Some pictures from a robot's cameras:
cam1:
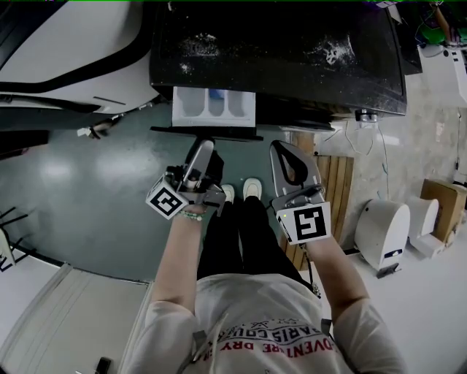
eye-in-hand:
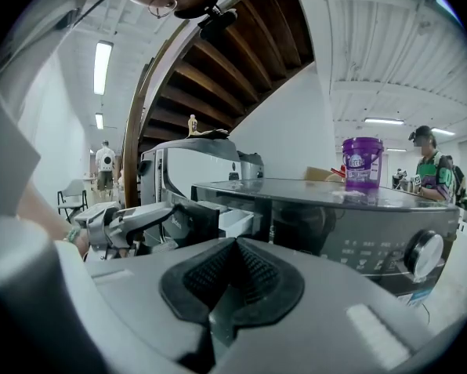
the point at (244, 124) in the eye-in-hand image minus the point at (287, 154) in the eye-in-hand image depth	0.27 m
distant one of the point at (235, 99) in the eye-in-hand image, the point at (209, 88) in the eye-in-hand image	the point at (235, 99) in the eye-in-hand image
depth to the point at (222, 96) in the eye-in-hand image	1.19 m
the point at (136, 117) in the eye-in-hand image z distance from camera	1.04 m
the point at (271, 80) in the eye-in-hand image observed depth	1.28 m
